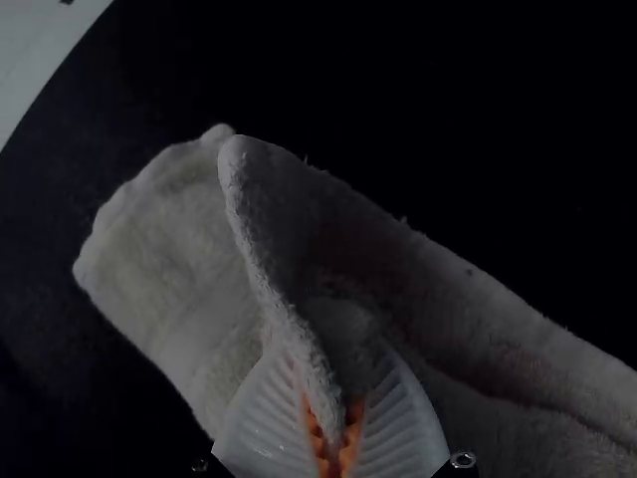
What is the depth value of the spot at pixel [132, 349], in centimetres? about 26.0 centimetres
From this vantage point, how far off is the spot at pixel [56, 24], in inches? about 19.8 inches
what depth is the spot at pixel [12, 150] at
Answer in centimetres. about 39.5 centimetres
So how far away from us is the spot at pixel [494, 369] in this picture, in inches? about 5.8 inches
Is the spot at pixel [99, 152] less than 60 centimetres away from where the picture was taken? yep
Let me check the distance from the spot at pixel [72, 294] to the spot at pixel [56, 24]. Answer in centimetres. about 38.6 centimetres
